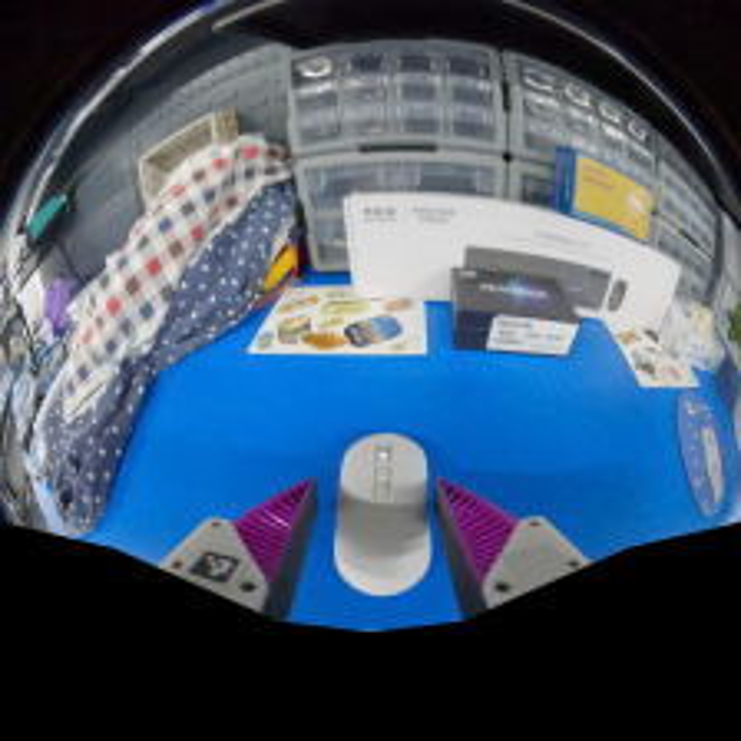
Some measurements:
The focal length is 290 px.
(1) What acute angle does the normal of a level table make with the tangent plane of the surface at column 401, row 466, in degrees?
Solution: 77
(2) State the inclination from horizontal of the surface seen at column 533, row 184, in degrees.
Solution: 86
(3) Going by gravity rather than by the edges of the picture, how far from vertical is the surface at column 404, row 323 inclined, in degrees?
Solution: 89
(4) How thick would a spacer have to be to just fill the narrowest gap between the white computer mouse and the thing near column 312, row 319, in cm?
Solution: 11.3
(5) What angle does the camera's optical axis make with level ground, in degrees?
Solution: 46
